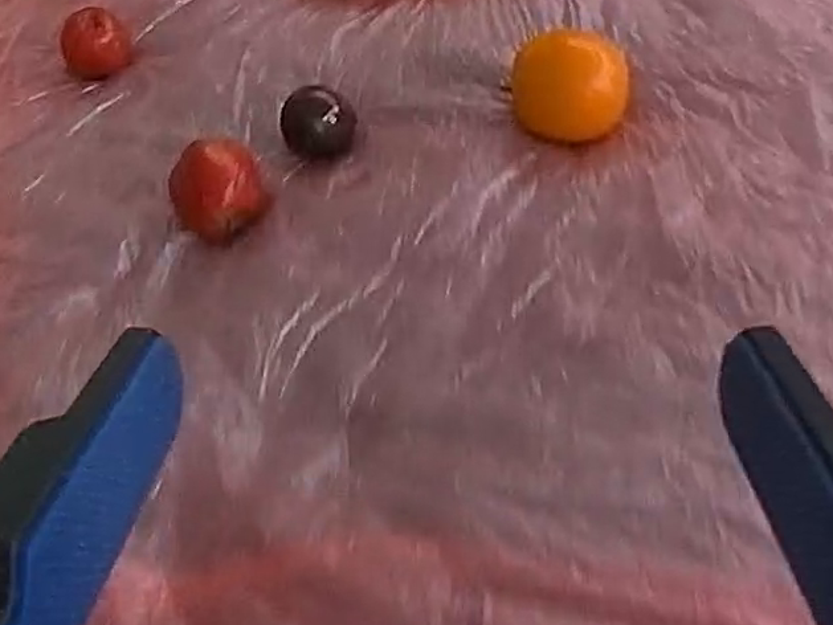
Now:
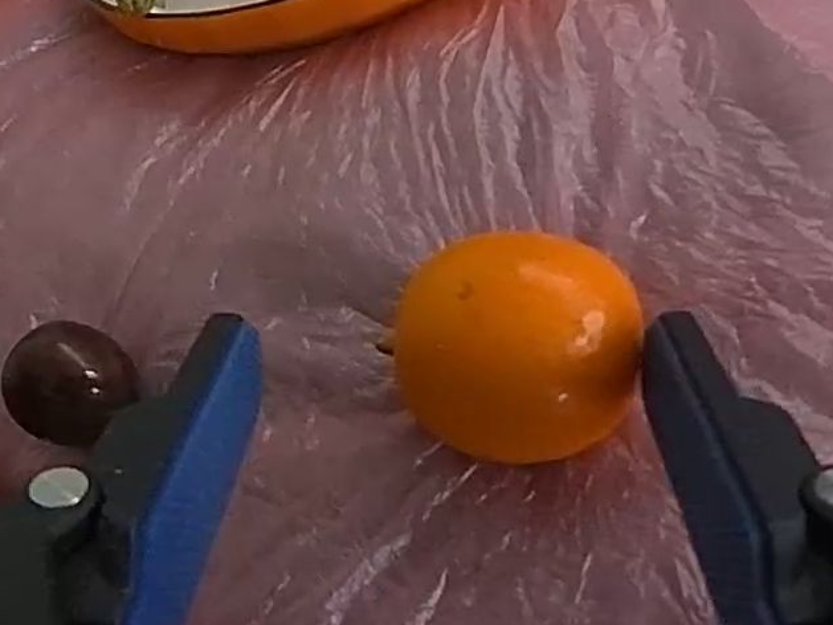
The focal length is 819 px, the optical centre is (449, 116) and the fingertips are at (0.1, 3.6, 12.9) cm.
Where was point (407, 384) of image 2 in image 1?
[511, 103]
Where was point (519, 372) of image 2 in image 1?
[568, 90]
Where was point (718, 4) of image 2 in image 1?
out of view
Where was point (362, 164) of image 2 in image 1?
[479, 24]
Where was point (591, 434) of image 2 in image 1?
[604, 124]
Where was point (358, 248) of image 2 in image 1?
[483, 58]
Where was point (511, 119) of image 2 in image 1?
[559, 5]
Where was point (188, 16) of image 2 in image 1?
out of view
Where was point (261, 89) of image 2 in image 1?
out of view
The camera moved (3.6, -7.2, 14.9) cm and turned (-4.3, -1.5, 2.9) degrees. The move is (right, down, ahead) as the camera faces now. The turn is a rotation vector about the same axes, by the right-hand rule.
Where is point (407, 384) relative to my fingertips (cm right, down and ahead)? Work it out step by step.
In image 1: (511, 103)
Lens distortion: small
Without the rotation = (511, 103) rotated by (4.3, 1.5, -2.9) degrees = (531, 38)
Disparity in y = 38 - 384 = -346 px
Pixels from centre = 38 - 116 = -78 px
Depth = (focal length · move down - pixels from centre · move ahead) / disparity = (819 · (-7.2) - (-78) · 14.9) / (-346) = (-5896.8 - (-1162.2)) / (-346) = -4734.6 / (-346) = 13.7 cm
Right of the camera ≈ -0.7 cm
Down from the camera ≈ 4.7 cm
From the fingertips = (right, down, depth) - fingertips = (-0.7, 4.7, 13.7) - (0.1, 3.6, 12.9) = (-0.8, 1.1, 0.8) cm
Between the fingers? maybe
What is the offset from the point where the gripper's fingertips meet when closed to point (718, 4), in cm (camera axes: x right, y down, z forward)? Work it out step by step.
In image 1: out of view, so can't triangulate
Estimated depth ≈ 18.3 cm
Right of the camera ≈ 6.3 cm
Down from the camera ≈ -2.6 cm
From the fingertips = (right, down, depth) - fingertips = (6.3, -2.6, 18.3) - (0.1, 3.6, 12.9) = (6.2, -6.2, 5.4) cm
Between the fingers? no
